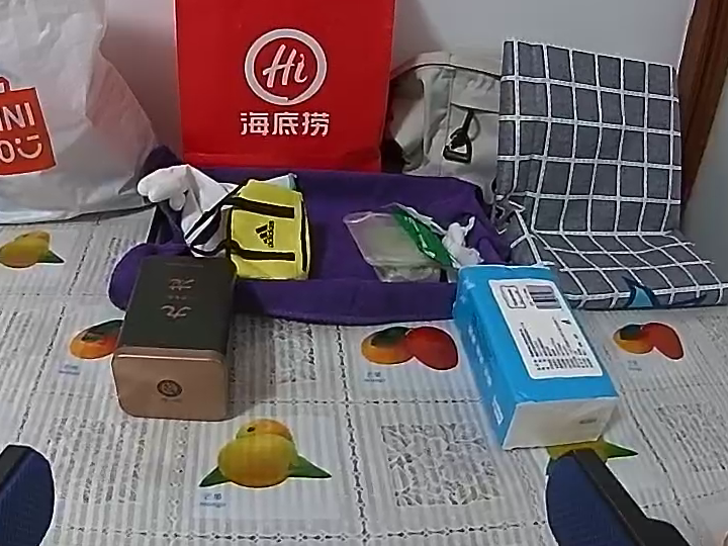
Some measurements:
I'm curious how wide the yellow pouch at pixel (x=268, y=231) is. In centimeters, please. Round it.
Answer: 8 centimeters
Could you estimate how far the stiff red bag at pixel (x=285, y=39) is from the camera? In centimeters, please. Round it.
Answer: 61 centimeters
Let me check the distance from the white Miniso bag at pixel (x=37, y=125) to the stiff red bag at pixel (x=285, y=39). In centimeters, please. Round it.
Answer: 27 centimeters
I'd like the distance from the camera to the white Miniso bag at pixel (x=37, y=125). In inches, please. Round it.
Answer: 22 inches
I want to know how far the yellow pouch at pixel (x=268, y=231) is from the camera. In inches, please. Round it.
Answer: 23 inches
